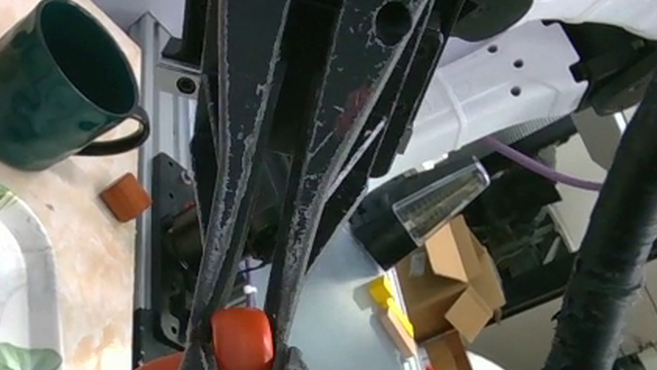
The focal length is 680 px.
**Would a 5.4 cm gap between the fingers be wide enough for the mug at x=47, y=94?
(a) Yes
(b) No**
b

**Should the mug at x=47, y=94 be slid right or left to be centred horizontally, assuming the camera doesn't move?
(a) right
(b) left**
a

